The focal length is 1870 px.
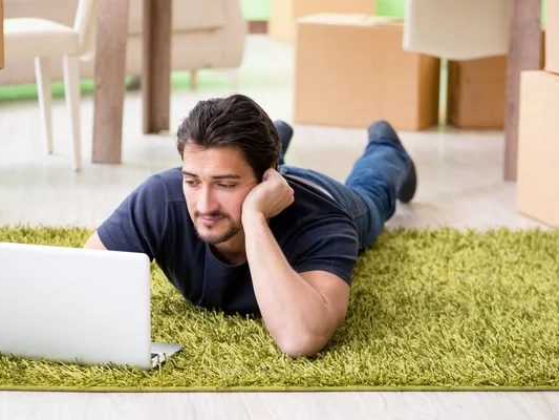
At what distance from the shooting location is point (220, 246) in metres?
3.19

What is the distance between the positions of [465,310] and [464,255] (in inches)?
27.6

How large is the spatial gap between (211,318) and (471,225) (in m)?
1.58

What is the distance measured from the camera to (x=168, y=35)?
653 centimetres

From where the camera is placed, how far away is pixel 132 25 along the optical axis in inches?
309

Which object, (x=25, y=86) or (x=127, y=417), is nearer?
(x=127, y=417)

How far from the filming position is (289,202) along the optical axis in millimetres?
3120

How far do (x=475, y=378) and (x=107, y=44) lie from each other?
3.19 m

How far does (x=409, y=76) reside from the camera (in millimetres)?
7013

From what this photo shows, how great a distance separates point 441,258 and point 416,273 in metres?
0.22

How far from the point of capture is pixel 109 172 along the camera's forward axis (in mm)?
5703

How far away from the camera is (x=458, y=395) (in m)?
2.81

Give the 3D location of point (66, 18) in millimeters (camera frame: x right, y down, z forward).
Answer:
(-853, -767, 7497)

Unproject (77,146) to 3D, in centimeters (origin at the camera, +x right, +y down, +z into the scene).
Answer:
(-62, -19, 569)

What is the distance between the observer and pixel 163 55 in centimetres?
661

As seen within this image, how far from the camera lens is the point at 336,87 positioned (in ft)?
23.6

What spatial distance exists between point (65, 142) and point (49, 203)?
149 centimetres

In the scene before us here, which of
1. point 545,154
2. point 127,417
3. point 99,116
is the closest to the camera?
point 127,417

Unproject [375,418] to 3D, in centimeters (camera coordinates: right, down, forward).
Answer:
(14, 30, 269)

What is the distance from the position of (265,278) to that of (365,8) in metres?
8.72

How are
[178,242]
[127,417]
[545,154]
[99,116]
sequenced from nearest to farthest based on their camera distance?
1. [127,417]
2. [178,242]
3. [545,154]
4. [99,116]

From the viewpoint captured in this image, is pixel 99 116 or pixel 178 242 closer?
pixel 178 242

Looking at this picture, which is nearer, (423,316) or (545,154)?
(423,316)
